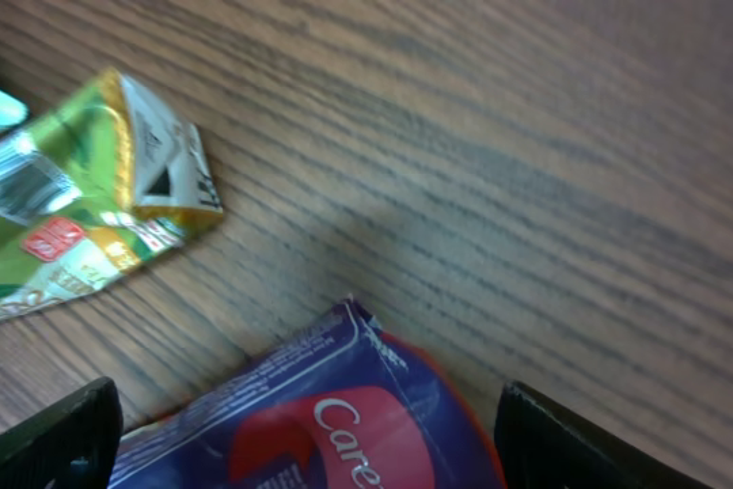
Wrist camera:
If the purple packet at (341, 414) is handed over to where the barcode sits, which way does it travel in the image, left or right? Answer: left
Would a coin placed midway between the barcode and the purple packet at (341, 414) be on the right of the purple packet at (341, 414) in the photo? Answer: no
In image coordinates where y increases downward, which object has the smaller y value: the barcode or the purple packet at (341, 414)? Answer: the barcode
